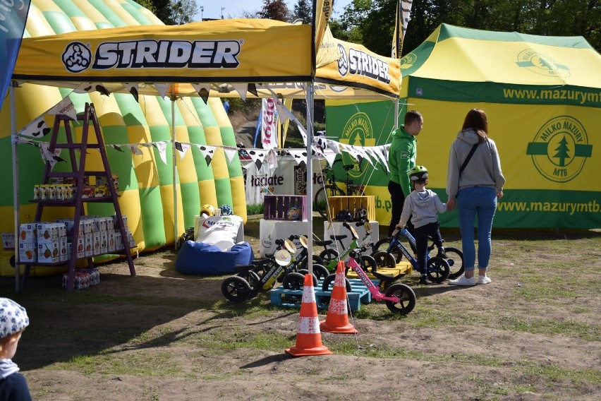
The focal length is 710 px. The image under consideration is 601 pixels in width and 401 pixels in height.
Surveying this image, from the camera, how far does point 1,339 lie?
265 cm

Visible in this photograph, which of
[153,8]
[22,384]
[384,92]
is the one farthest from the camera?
[153,8]

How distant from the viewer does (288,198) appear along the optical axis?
36.3 feet

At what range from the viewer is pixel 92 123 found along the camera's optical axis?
33.4ft

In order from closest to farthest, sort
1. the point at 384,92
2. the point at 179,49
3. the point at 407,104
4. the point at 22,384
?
the point at 22,384, the point at 179,49, the point at 384,92, the point at 407,104

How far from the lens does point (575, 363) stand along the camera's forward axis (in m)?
5.77

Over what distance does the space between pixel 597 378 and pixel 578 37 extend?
539 inches

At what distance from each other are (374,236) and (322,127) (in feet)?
140

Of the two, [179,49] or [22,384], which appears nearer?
[22,384]

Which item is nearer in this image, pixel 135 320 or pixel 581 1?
pixel 135 320

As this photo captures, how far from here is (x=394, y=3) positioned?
42.9 m

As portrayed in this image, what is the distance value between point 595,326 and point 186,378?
13.5 ft

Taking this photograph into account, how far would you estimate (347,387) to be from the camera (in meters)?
5.12

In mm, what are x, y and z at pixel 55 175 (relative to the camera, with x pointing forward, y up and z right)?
(8961, 315, -3085)

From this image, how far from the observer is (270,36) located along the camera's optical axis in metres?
7.07

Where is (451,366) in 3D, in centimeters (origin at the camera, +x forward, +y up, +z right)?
(564, -131, 120)

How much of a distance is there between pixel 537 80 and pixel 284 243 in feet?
28.4

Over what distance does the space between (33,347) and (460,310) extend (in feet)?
14.2

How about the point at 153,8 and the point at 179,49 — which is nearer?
the point at 179,49

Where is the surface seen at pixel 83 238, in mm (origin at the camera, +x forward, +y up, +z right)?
(9070, -481, -2763)

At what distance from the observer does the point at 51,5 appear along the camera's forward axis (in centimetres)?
1069

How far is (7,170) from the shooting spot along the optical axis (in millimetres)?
9328

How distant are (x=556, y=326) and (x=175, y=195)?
267 inches
